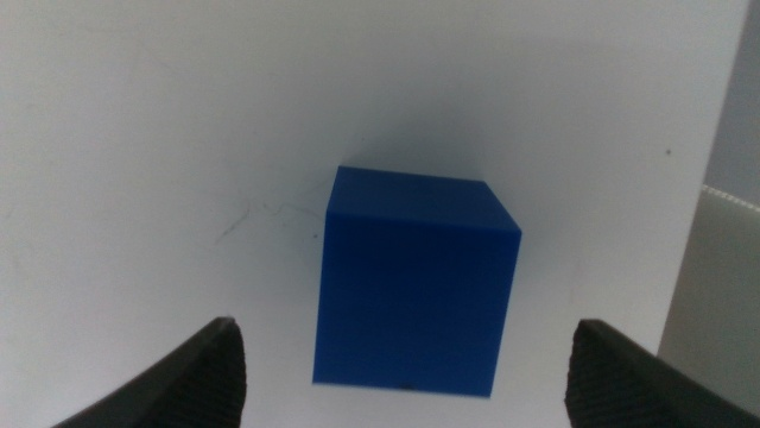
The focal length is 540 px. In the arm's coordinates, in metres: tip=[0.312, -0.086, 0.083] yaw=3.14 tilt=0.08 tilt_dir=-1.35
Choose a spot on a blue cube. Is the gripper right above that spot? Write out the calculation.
Blue cube: pixel (415, 279)
Spot straight below the gripper: (407, 311)
Gap right in the picture ≈ 0.001 m
Gap up in the picture ≈ 0.008 m
Picture right, in the arm's axes = (cos(yaw), sin(yaw)) = (cos(3.14), sin(3.14)) = (-1.000, 0.002)
Picture up, in the arm's axes = (-sin(yaw), cos(yaw)) = (-0.002, -1.000)
Move = gap right × picture right + gap up × picture up = 0.001 × (-1.000, 0.002) + 0.008 × (-0.002, -1.000) = (-0.001, -0.008) m
Goal = tip + move = (0.312, -0.086) + (-0.001, -0.008) = (0.311, -0.094) m
Distance to move = √((-0.001)² + (-0.008)²) = 0.008 m
Lined up (within 0.02 m)? 0.008 < 0.02, so yes
